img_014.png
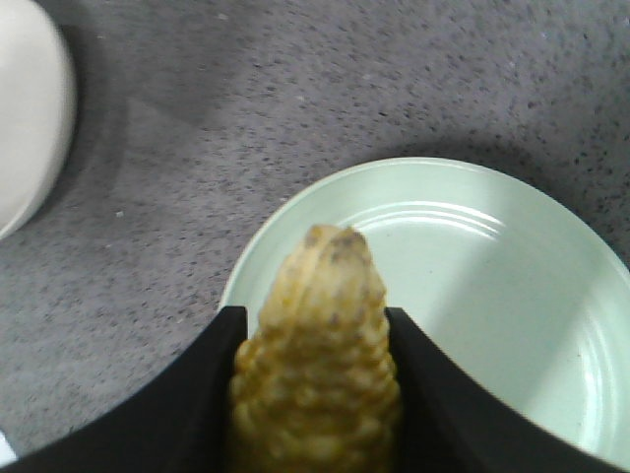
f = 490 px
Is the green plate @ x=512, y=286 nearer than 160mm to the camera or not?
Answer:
no
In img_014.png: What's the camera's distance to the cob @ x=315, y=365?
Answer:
about 84mm
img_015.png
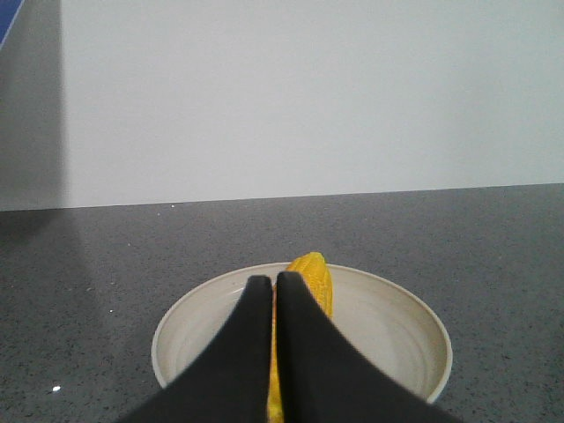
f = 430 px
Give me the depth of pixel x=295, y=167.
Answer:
about 665mm
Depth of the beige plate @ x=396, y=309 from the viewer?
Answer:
about 338mm
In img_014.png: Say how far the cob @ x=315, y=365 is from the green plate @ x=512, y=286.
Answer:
about 143mm
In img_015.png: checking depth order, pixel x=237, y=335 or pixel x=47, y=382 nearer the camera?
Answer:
pixel x=237, y=335
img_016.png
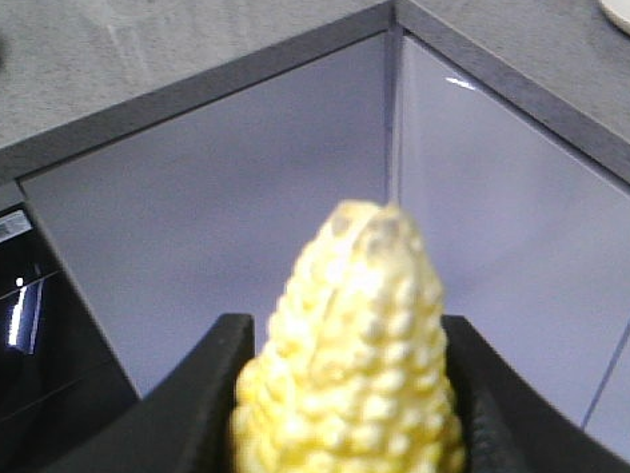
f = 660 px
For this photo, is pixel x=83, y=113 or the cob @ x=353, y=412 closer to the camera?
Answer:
the cob @ x=353, y=412
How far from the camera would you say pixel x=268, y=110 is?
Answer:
about 821mm
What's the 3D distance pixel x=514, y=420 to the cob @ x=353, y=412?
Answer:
about 20mm
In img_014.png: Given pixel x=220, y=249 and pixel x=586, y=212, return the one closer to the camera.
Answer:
pixel x=586, y=212
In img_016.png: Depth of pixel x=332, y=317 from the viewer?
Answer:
about 88mm
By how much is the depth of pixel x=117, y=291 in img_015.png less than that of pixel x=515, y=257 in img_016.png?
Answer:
439mm
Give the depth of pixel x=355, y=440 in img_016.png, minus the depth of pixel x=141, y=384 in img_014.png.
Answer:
-209mm
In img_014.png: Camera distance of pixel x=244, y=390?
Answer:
about 90mm
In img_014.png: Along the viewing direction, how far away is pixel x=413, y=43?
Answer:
about 240mm
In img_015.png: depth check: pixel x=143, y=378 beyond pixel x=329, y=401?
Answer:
yes
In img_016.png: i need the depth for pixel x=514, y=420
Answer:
about 83mm
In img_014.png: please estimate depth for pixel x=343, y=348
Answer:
about 85mm
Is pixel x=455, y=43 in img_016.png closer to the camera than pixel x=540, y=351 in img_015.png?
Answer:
no
